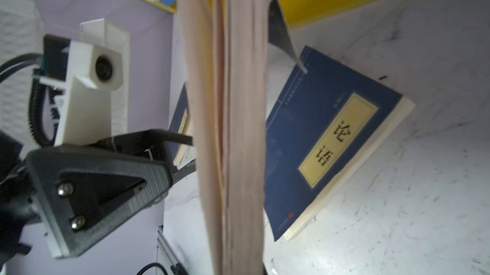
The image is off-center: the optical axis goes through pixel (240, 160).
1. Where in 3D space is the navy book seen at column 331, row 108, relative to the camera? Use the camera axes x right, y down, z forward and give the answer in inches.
(3.7, -1.9, 8.0)
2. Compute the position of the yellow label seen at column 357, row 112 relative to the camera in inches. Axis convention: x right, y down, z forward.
(4.2, -1.6, 7.1)
